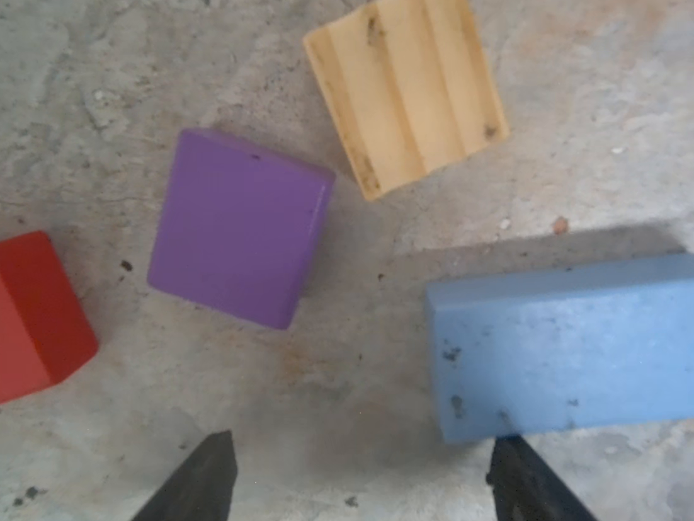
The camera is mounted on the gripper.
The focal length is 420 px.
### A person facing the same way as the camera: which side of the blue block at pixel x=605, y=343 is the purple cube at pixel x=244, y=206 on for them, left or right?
Left.

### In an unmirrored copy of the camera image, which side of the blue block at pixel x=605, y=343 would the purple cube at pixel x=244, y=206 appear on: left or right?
Left.

